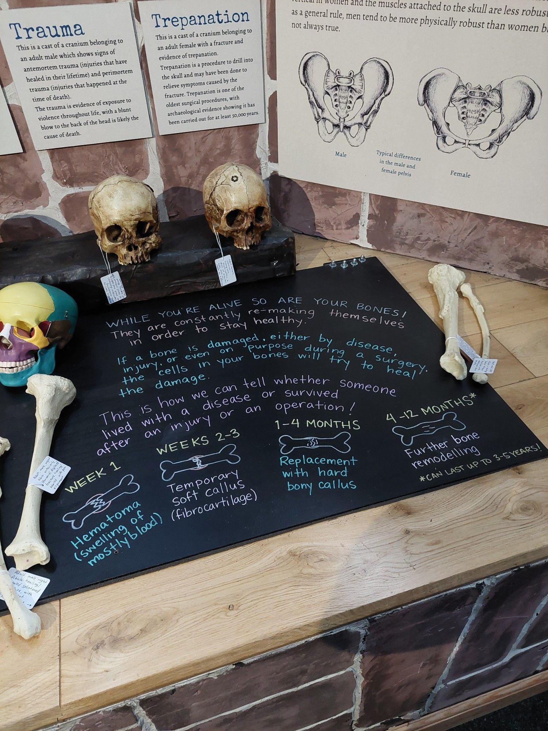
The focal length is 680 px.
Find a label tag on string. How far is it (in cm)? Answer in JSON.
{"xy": [224, 265], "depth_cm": 114.7}
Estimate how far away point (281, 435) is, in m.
0.93
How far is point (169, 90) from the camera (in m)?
1.14
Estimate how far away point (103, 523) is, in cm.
83.0
